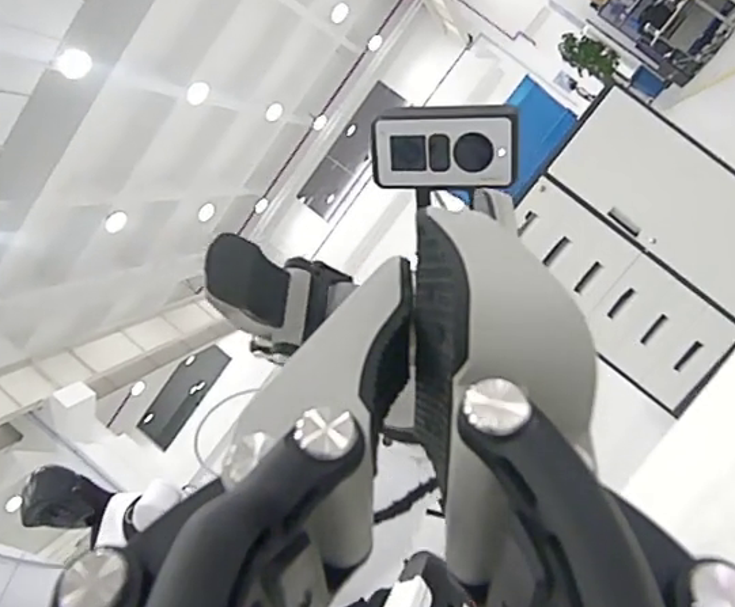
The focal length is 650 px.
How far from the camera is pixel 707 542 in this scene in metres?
0.416

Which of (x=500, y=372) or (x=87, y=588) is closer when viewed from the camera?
(x=87, y=588)

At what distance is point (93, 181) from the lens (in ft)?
17.692

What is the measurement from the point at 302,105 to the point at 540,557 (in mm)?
7238

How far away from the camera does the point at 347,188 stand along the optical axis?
7.190 m

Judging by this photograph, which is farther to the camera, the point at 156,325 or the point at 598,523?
the point at 156,325

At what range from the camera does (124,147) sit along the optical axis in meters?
5.486

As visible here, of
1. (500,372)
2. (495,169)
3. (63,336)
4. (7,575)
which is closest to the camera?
(500,372)

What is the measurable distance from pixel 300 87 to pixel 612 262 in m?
5.446

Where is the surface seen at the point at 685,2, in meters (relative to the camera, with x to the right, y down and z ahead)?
(2.896, -2.732, 5.558)

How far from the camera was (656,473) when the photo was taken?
531mm

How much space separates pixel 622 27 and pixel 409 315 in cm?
663.9

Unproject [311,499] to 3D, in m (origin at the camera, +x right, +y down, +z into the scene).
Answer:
(-0.007, 0.025, 0.087)

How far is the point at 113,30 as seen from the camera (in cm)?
454.2

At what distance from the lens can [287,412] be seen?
99 millimetres

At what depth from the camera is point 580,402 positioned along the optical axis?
4.01 inches

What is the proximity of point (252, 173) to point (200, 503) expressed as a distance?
7.388 meters

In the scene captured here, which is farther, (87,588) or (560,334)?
(560,334)

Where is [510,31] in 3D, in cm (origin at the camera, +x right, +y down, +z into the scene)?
(152.7, -286.9, 657.0)

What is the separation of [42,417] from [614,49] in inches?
251.86

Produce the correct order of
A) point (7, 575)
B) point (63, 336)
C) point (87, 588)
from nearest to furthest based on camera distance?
point (87, 588) → point (7, 575) → point (63, 336)

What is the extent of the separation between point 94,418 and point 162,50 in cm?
340.1

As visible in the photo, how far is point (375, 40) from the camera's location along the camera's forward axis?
7.025 m
